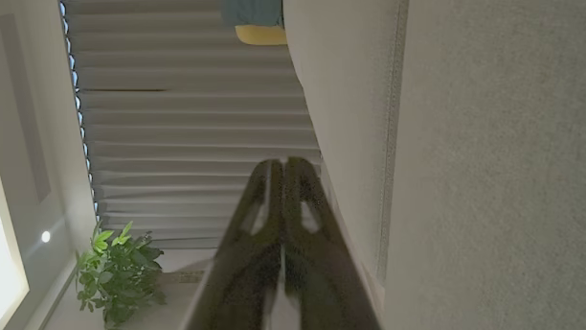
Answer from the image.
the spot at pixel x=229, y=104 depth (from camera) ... 12.7 ft.
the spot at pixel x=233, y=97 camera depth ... 12.6 ft.
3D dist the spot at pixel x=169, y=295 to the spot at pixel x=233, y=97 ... 5.5 ft.
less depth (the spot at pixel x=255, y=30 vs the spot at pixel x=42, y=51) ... The spot at pixel x=255, y=30.
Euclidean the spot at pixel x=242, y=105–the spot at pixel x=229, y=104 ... 0.4 ft.
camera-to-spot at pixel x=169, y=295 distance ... 12.6 ft.
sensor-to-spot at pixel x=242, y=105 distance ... 12.7 ft.
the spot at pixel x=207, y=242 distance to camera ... 14.2 ft.
